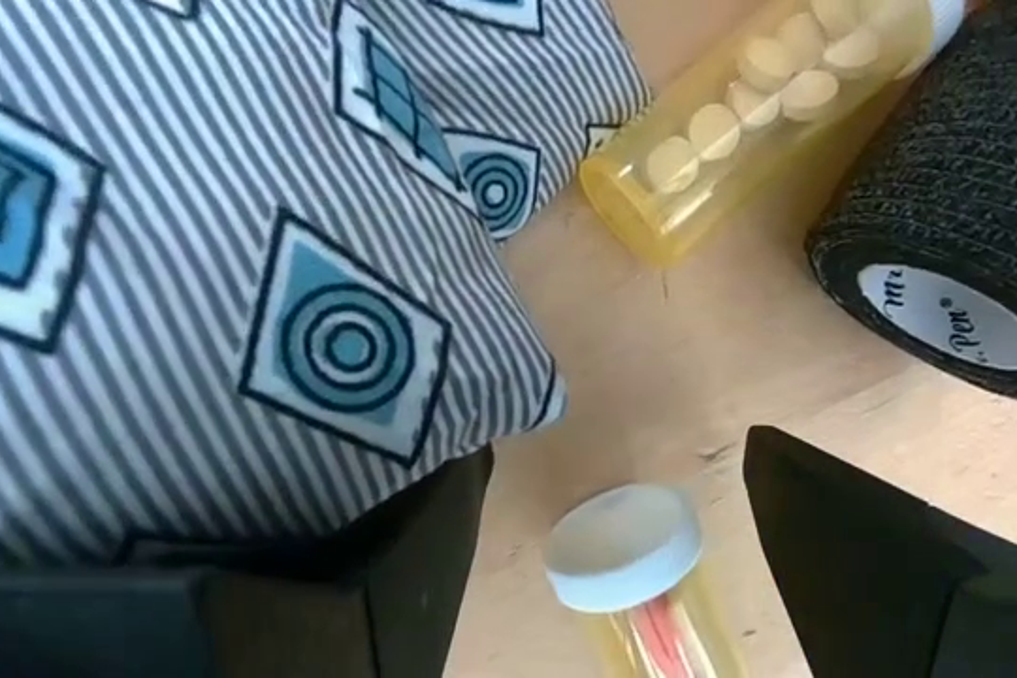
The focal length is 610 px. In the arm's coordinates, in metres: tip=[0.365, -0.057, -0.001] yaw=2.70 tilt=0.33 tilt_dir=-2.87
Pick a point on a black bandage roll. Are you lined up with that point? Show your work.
Black bandage roll: at (991, 208)
Going straight down, the gripper lands at: (593, 438)
Gap right in the picture ~ 0.047 m
Gap up in the picture ~ 0.041 m
Picture right, in the arm's axes = (cos(yaw), sin(yaw)) = (cos(2.70), sin(2.70)) = (-0.904, 0.427)
Picture up, in the arm's axes = (-sin(yaw), cos(yaw)) = (-0.427, -0.904)
Move = gap right * picture right + gap up * picture up = 0.047 * (-0.904, 0.427) + 0.041 * (-0.427, -0.904) = (-0.060, -0.017) m
Goal = tip + move = (0.365, -0.057) + (-0.060, -0.017) = (0.305, -0.074) m
Distance to move = sqrt((-0.060)**2 + (-0.017)**2) = 0.062 m
Lined up (within 0.02 m)? 0.062 >= 0.02, so no
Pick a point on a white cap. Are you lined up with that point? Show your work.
White cap: at (622, 577)
Going straight down, the gripper lands at: (593, 438)
Gap right in the picture ~ 0.000 m
Gap up in the picture ~ -0.021 m
Picture right, in the arm's axes = (cos(yaw), sin(yaw)) = (cos(2.70), sin(2.70)) = (-0.904, 0.427)
Picture up, in the arm's axes = (-sin(yaw), cos(yaw)) = (-0.427, -0.904)
Move = gap right * picture right + gap up * picture up = 0.000 * (-0.904, 0.427) + (-0.021) * (-0.427, -0.904) = (0.009, 0.019) m
Goal = tip + move = (0.365, -0.057) + (0.009, 0.019) = (0.374, -0.038) m
Distance to move = sqrt(0.009**2 + 0.019**2) = 0.021 m
Lined up (within 0.02 m)? 0.021 >= 0.02, so no
